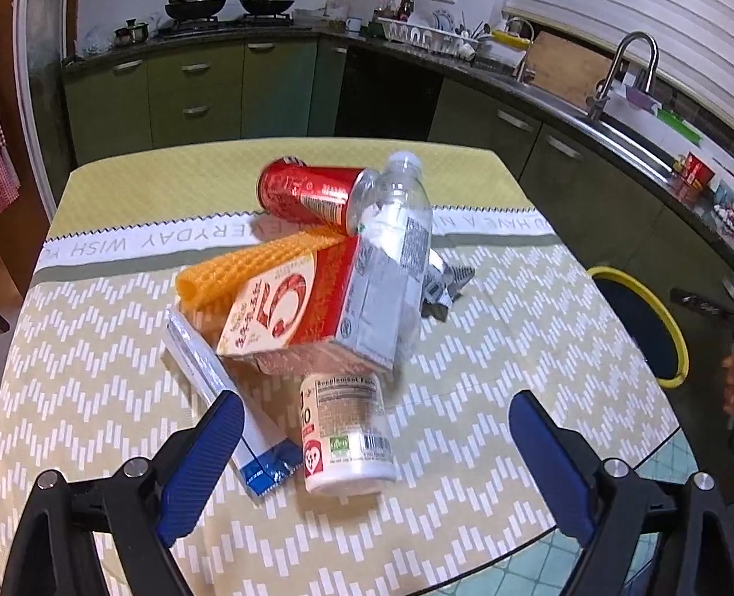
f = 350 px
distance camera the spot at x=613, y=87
approx. 971 mm
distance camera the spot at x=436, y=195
approx. 424 mm
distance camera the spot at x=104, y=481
approx. 58 mm
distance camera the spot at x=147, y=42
approx. 1052 mm
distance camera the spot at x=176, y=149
approx. 380 mm
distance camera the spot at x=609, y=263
approx. 794 mm
